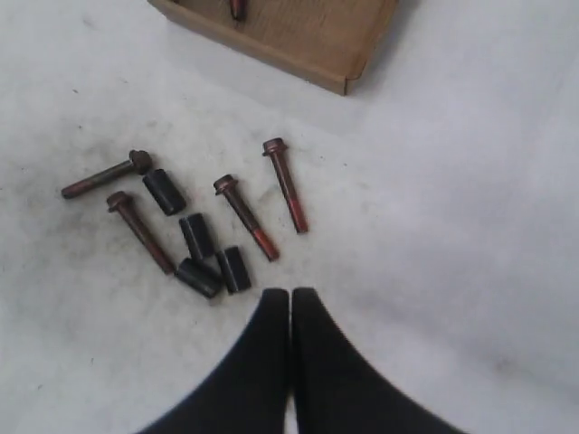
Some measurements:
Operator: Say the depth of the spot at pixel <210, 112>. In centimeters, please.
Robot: The camera is 34.0 cm from the spot at pixel <210, 112>.
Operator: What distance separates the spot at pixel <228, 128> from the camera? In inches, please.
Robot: Close to 13.3 in.
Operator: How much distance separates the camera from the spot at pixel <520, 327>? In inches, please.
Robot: Around 12.5 in.
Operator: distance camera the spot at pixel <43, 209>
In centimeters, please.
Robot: Approximately 35.0 cm.
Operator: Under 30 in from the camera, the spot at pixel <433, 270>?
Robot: Yes.
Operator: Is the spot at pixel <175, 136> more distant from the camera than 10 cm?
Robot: Yes.
